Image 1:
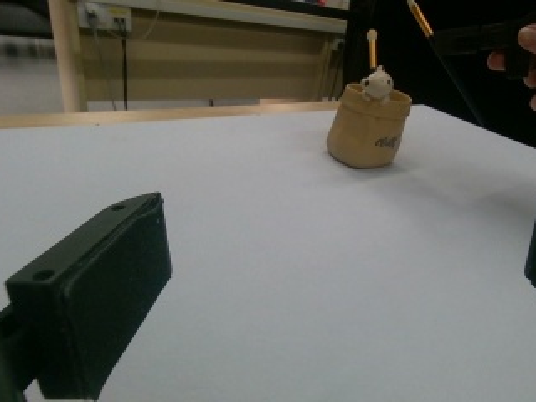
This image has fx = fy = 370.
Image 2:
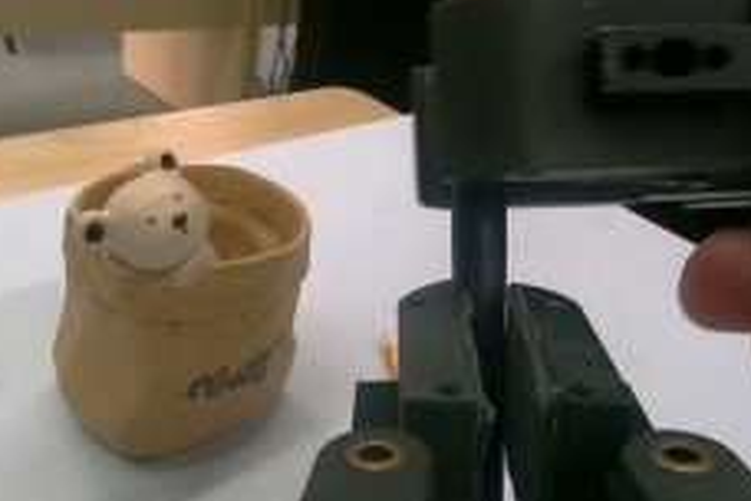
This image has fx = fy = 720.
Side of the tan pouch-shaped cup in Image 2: left.
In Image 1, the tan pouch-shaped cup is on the right.
